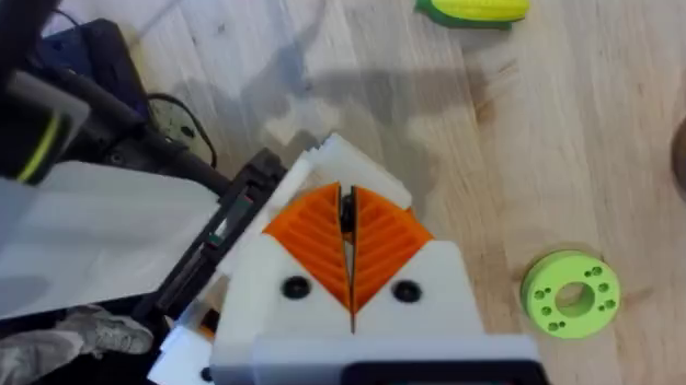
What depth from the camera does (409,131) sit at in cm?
37.1

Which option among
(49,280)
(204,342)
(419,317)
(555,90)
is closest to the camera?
(419,317)

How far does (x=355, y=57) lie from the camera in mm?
356

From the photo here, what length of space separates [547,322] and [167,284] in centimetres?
35.6

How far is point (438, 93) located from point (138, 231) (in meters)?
0.285

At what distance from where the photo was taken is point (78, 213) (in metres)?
0.128

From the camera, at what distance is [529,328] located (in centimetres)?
41.7

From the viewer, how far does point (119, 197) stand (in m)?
0.139

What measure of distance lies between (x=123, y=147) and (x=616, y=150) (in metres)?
0.401

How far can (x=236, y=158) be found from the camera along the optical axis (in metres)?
0.381

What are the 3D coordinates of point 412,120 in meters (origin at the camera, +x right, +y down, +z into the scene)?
(0.064, -0.066, 0.368)

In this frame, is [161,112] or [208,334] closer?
[208,334]

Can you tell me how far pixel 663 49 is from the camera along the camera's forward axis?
0.347 meters

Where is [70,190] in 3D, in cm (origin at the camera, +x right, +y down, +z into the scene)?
(-8.3, -0.1, 12.3)

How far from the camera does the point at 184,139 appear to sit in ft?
1.238

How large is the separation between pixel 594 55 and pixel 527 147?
0.316 feet

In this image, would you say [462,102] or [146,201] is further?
[462,102]

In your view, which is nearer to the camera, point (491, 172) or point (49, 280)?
point (49, 280)

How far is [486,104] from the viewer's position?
1.191 ft

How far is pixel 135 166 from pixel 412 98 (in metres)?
0.247

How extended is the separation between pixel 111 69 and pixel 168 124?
6.4 cm

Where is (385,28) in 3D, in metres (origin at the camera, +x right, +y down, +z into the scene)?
(0.037, -0.144, 0.350)

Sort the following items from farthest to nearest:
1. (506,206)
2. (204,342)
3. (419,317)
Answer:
(506,206) → (204,342) → (419,317)
